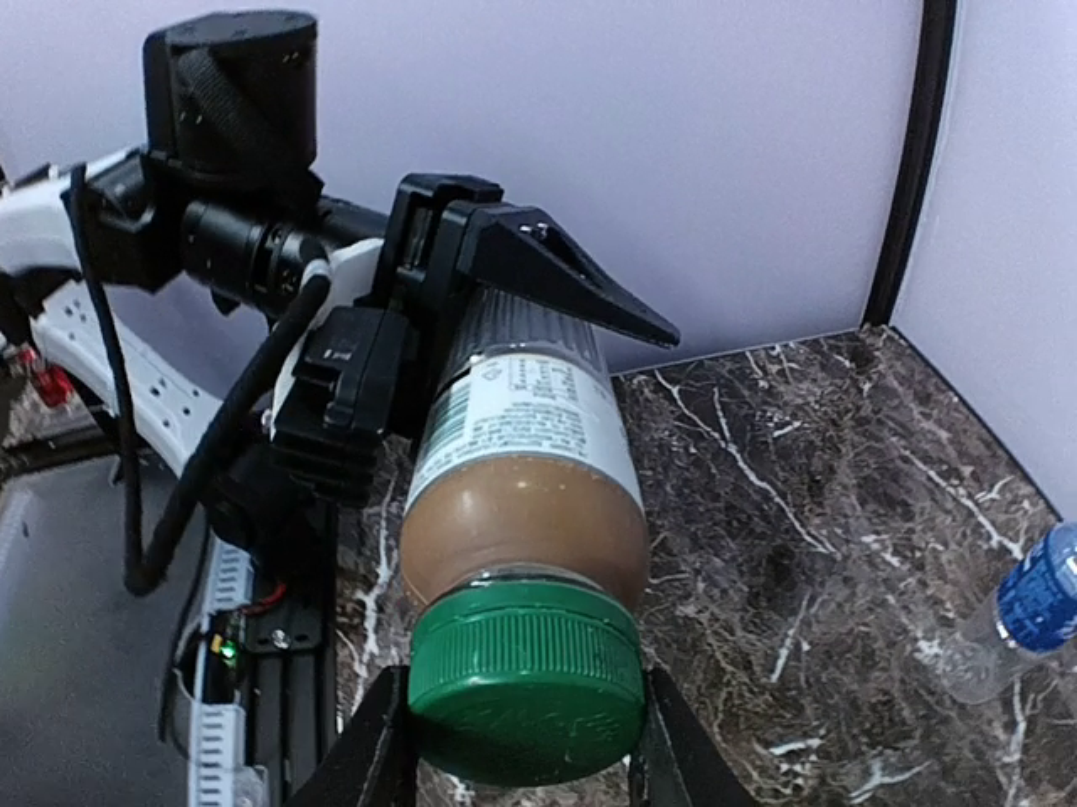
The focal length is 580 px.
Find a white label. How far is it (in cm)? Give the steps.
Position in the image: (522, 402)
Endpoints: (427, 430), (622, 429)
Size in pixels = sqrt((622 - 427)^2 + (430 - 429)^2) = 195 px
Real size ≈ 4.5 cm
Distance from the camera = focal length * real size / size in pixels = 580 * 4.5 / 195 = 13.4 cm
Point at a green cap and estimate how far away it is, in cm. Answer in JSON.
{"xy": [525, 685], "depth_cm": 7.5}
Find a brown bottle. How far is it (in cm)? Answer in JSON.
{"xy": [525, 488], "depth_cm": 10.4}
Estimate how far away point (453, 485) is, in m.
0.109
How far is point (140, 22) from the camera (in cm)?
33.7
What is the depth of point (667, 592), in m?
0.433
